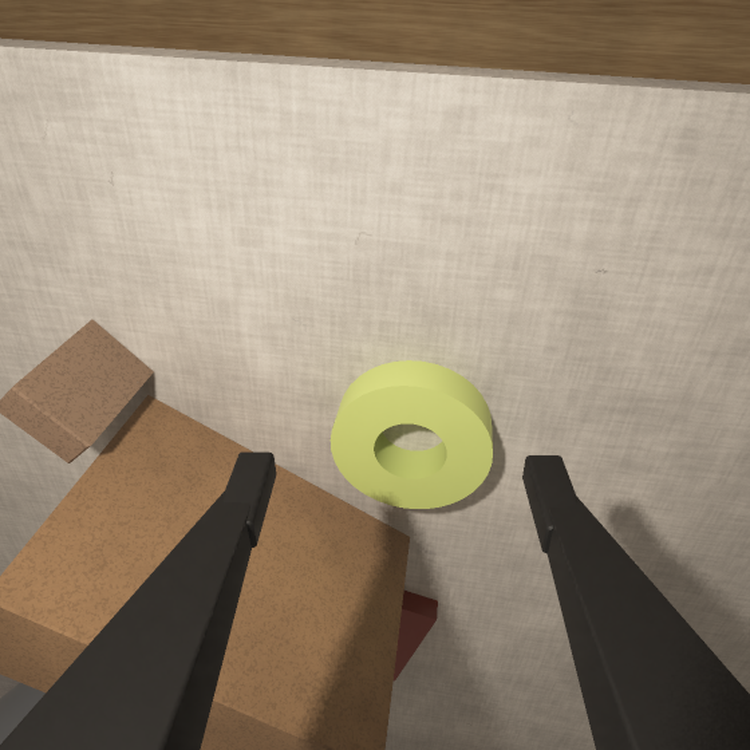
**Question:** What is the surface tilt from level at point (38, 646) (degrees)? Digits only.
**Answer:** 0

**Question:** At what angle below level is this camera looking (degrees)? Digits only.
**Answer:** 55

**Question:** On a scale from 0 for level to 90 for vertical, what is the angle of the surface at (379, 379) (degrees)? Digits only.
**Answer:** 90

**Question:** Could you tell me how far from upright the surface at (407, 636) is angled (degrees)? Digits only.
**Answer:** 90

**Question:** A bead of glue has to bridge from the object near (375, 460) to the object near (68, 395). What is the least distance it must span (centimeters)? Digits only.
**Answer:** 8.9

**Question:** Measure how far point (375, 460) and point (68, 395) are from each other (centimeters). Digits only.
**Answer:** 12.9

